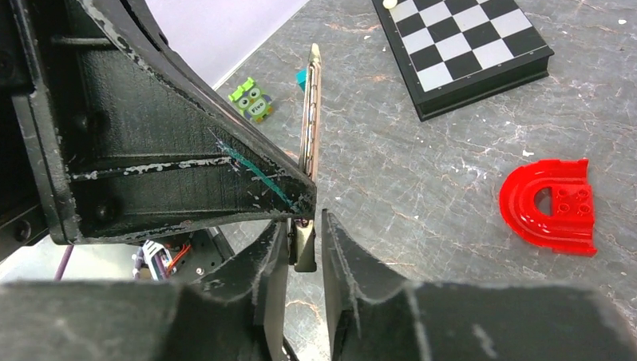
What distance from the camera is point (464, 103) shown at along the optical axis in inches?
17.50

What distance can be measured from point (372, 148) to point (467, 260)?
0.187m

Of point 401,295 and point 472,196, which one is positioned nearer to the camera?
point 401,295

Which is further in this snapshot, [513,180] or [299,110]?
[299,110]

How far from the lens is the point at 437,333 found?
31mm

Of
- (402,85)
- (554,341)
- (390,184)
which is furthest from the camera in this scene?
(402,85)

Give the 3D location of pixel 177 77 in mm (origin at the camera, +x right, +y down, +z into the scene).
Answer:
(-45, -33, 108)

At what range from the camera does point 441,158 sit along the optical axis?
431mm

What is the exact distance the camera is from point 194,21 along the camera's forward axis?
25.91 inches

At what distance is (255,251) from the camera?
0.322ft

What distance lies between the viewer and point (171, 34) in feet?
2.124

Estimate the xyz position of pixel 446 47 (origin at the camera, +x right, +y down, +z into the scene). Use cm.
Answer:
(16.7, -17.4, 45.3)

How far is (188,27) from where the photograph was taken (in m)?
0.658

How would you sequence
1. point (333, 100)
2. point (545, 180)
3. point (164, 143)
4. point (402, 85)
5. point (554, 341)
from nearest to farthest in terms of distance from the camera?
point (554, 341) < point (164, 143) < point (545, 180) < point (402, 85) < point (333, 100)

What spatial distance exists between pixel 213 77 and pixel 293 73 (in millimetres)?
239

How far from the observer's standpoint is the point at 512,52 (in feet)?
1.359

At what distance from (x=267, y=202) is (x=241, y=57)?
0.711m

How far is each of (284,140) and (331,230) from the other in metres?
0.438

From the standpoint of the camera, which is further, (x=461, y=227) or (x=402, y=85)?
(x=402, y=85)

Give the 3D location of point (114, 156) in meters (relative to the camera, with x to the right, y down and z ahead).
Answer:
(-0.068, -0.008, 0.113)

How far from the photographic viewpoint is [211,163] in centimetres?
11.7

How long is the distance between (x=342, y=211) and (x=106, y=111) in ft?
1.197

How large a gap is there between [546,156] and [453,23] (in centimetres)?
21.3
